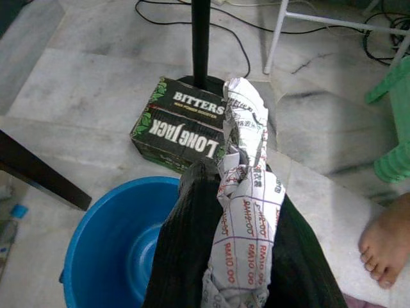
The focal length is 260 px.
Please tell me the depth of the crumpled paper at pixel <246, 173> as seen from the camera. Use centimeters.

About 6.4 cm

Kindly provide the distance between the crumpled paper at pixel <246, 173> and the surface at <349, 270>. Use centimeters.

About 71.1 cm

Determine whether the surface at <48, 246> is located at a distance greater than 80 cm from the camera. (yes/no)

No

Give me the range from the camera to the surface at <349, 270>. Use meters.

About 0.625 m

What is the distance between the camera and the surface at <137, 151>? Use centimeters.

About 73.5 cm

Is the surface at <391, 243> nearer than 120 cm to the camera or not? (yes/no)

Yes

